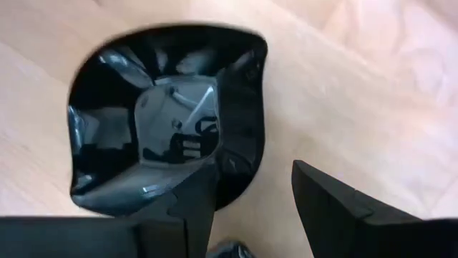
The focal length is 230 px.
Input: Verify: TCP axis passes within 0.03 m of the plate near [165, 115]. Write 1 for yes and 0 for no.
Output: 0
Input: How much further along its pointing direction must the tool tip go to reach the level of the plate near [165, 115]? [m] Digits only.
Output: 0.021
